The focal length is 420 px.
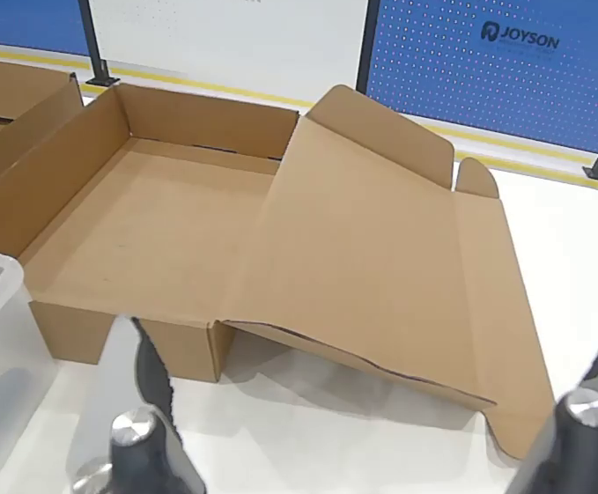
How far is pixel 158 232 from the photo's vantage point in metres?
0.434

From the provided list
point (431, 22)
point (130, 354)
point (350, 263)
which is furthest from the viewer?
point (431, 22)

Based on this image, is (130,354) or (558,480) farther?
(130,354)

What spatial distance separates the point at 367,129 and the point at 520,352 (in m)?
0.302

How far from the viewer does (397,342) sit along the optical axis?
290 mm

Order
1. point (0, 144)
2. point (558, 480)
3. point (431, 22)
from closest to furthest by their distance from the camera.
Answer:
point (558, 480) < point (0, 144) < point (431, 22)

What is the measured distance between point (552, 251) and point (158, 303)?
41.4 cm

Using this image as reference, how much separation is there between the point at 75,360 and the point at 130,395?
26.8 cm

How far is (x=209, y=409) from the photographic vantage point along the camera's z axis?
0.296m

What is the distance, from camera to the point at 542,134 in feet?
7.473

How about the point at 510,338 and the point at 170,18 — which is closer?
the point at 510,338

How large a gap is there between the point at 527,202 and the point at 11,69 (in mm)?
641

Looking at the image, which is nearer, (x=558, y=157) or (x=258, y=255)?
(x=258, y=255)

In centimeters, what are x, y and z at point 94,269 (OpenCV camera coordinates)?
(-17.6, 2.1, 39.2)

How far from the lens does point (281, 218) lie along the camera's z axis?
0.358m

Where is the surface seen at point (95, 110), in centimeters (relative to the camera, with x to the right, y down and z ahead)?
(-21.3, -14.3, 49.3)

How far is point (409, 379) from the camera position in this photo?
242 millimetres

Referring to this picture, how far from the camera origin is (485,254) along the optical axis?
1.405ft

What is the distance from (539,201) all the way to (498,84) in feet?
6.527

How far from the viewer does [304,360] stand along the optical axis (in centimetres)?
32.8

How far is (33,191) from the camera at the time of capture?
41.2cm

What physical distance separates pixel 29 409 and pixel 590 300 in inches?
19.32

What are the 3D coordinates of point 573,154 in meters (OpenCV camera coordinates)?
(1.596, -0.553, 2.302)
